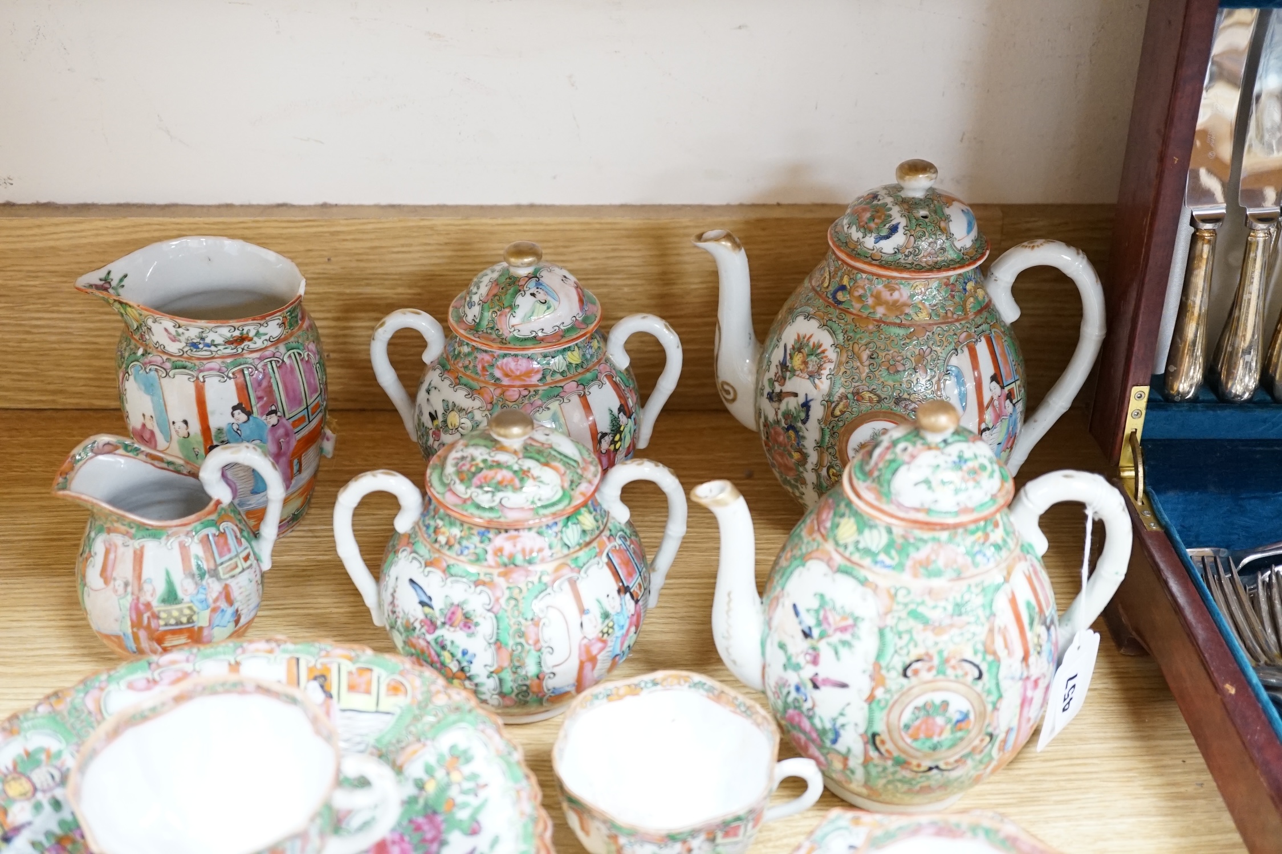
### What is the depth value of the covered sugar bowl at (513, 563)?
Approximately 939mm.

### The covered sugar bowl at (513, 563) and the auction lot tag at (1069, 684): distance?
That's roughly 276mm.

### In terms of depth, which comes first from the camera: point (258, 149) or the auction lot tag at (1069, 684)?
The auction lot tag at (1069, 684) is closest.

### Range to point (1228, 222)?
1050mm, roughly.

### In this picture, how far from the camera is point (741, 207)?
Depth: 1189mm.

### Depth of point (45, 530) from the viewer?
1131mm from the camera.

